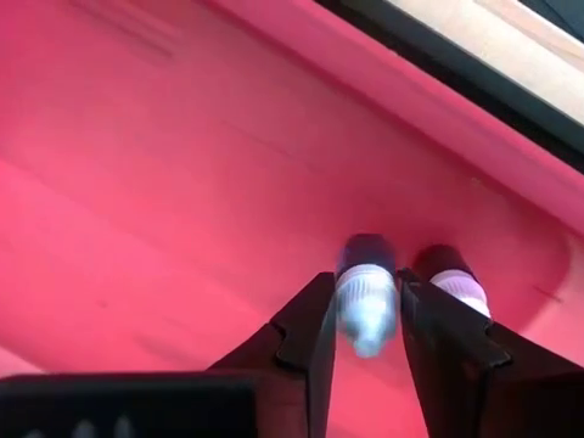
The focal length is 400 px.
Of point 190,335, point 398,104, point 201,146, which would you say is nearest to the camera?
point 398,104

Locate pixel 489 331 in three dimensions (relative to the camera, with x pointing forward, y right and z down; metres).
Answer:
(0.067, 0.035, 0.020)

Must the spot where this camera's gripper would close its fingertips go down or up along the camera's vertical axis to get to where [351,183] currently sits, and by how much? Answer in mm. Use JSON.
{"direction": "up", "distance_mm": 32}

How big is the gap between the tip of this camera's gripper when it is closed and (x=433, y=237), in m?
0.044

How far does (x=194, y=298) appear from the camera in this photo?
0.537 ft

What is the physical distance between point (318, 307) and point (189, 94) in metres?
0.097

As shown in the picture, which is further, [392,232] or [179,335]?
[179,335]

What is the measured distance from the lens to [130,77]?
0.481 feet

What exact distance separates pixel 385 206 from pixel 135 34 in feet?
0.346

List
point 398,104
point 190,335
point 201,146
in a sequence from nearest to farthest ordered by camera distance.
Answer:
point 398,104
point 201,146
point 190,335

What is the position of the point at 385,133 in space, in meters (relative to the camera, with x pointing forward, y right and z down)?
(0.132, 0.032, -0.029)

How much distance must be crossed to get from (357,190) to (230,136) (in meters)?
0.049

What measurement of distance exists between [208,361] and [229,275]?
0.135 ft

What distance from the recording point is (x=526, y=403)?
0.046 meters

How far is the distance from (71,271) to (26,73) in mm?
77

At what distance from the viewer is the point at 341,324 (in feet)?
0.313

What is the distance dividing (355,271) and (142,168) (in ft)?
0.312

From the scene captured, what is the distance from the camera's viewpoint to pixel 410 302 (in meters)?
0.089

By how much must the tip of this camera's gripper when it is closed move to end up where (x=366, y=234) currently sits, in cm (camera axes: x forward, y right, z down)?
(3.4, 0.5, -1.3)

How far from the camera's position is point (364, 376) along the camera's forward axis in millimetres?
157

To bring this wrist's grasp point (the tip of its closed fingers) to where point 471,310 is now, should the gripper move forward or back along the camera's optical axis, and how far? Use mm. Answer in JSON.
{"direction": "back", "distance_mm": 31}

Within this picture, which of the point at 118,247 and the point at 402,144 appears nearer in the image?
the point at 402,144

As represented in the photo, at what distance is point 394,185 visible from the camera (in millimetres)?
136

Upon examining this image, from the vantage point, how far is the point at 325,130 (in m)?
0.137

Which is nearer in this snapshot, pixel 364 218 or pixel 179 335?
pixel 364 218

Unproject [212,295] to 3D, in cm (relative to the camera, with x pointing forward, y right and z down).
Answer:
(16.2, -3.1, 3.0)

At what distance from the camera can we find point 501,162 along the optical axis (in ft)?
0.388
